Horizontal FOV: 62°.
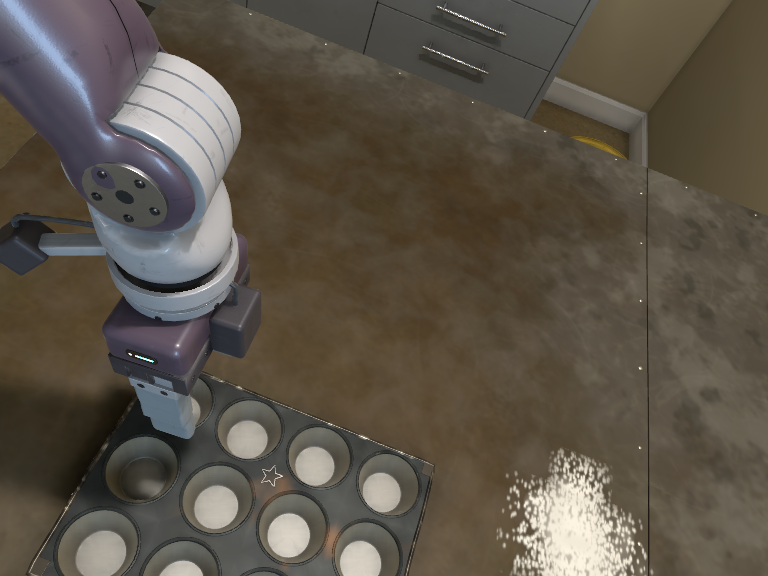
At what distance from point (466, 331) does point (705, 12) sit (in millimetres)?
1931

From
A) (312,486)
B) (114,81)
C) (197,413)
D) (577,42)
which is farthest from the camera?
(577,42)

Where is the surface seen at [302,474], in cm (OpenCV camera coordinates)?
(-7.8, 17.9, 60.9)

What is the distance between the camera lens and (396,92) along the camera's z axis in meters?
0.979

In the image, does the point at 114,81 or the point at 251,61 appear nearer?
the point at 114,81

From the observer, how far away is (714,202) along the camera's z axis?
1.031 metres

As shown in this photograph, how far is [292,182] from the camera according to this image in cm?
81.9

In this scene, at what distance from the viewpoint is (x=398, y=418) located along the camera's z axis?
0.670 metres

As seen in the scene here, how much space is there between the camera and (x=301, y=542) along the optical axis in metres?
0.575

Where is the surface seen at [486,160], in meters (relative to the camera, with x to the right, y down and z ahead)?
(0.152, -0.189, 0.943)

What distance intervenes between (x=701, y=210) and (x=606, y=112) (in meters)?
1.603

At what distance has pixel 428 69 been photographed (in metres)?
1.884

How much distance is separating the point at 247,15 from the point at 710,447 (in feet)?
2.918

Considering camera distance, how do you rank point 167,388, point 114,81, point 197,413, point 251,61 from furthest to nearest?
point 251,61, point 197,413, point 167,388, point 114,81

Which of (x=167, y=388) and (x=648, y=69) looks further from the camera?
(x=648, y=69)

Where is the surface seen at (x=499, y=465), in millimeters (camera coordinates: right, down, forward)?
(121, 187, 669)

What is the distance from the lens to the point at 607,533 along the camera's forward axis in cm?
65.8

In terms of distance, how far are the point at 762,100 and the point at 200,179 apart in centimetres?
180.5

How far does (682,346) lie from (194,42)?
0.799m

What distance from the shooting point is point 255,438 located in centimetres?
61.7

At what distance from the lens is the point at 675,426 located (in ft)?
2.485

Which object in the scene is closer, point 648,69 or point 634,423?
point 634,423

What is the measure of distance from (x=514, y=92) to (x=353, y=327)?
137.1cm
